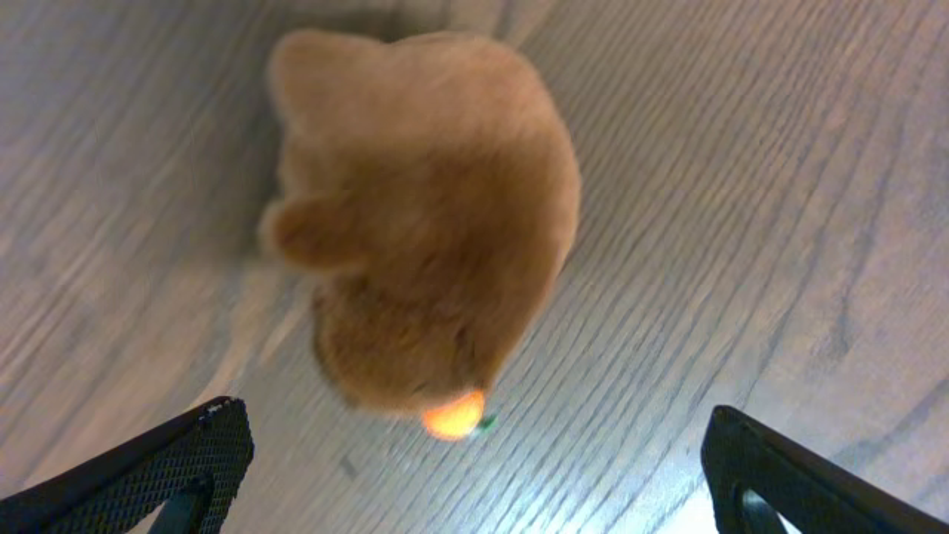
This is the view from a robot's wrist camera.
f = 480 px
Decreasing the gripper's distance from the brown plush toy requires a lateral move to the left.
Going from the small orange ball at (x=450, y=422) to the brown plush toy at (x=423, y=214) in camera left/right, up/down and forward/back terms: 0.5 centimeters left, 6.5 centimeters up and 3.9 centimeters back.
